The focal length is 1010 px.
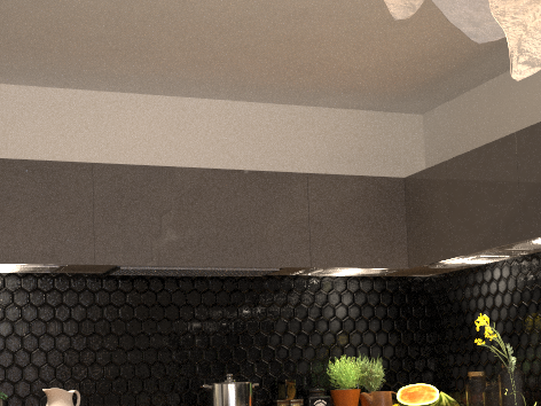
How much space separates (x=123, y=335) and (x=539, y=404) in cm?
221

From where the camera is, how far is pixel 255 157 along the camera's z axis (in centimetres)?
593

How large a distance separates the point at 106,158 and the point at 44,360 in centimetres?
116

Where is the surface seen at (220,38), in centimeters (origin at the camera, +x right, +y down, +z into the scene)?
(-24, -78, 493)

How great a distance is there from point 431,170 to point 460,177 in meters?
0.28

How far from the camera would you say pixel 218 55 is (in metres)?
5.16

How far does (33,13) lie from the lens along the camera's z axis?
4497 mm

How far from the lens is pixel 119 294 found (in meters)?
5.46

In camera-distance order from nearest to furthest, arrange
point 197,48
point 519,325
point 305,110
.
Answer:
1. point 197,48
2. point 519,325
3. point 305,110

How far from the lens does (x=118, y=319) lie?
5.43m

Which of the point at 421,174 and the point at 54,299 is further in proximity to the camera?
the point at 421,174

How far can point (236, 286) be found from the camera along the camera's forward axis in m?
5.73

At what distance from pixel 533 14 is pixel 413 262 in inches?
172

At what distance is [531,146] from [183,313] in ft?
6.70

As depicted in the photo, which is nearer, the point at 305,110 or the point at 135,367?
the point at 135,367

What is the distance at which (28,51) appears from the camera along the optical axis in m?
4.96

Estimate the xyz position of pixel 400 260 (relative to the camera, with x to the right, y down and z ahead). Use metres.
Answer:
(0.73, 0.33, 5.78)

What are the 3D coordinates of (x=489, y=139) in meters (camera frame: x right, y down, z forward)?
(1.22, -0.35, 5.76)

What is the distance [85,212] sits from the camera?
5.12 meters

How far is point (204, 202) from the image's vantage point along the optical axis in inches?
212

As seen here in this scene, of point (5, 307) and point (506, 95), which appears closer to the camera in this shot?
point (5, 307)

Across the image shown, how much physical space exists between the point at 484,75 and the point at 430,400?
181 cm

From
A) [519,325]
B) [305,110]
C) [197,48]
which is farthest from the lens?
[305,110]
